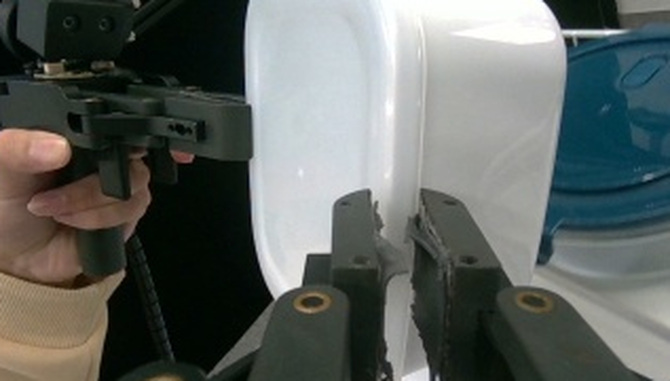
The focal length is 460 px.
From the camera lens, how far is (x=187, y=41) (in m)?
1.07

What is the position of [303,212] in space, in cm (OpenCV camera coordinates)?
(-1.2, 0.9, 18.7)

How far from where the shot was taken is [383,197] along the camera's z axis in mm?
108

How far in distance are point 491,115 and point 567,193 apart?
0.350 ft

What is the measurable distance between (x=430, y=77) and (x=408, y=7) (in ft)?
0.06

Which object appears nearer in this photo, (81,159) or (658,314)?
(658,314)

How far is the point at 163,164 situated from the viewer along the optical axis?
28.0 cm

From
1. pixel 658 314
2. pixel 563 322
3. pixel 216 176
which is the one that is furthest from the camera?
pixel 216 176

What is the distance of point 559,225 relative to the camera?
0.659 ft

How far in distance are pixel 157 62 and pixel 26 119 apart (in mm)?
890

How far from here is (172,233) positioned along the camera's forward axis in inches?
46.05

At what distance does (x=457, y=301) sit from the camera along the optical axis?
76 millimetres

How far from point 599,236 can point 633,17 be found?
5.508 ft

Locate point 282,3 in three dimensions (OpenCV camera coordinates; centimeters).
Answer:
(-1.9, -6.8, 17.1)

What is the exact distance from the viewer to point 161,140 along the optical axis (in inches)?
8.17

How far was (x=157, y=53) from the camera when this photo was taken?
1038 millimetres

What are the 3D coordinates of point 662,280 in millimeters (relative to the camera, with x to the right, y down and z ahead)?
(164, 45, 219)

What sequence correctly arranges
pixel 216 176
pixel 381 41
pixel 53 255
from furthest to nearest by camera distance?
pixel 216 176 > pixel 53 255 > pixel 381 41

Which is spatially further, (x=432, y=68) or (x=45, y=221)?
(x=45, y=221)

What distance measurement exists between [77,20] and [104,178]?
0.275 ft

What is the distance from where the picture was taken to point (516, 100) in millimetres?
135

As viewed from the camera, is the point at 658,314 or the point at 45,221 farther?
the point at 45,221

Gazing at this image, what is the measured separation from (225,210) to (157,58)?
408 millimetres
